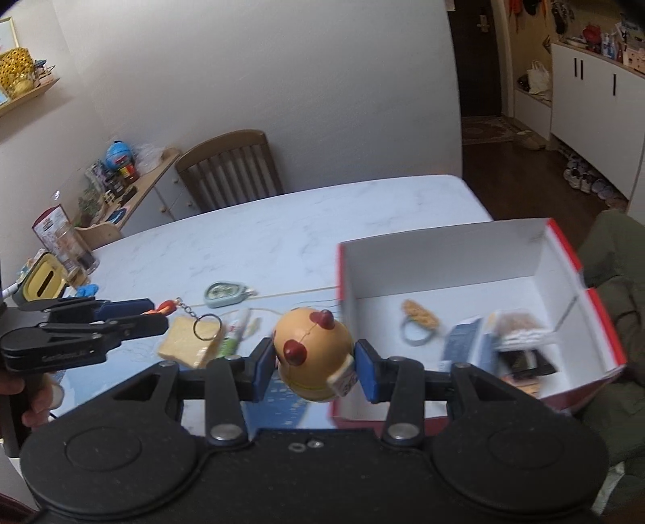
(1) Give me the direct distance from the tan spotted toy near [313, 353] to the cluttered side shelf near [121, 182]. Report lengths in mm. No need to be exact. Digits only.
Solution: 1334
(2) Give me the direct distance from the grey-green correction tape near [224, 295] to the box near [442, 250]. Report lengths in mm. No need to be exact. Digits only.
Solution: 337
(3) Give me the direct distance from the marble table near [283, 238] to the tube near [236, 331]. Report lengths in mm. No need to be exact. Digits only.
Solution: 212
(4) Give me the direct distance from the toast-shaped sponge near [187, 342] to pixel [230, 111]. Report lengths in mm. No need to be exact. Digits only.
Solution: 1046
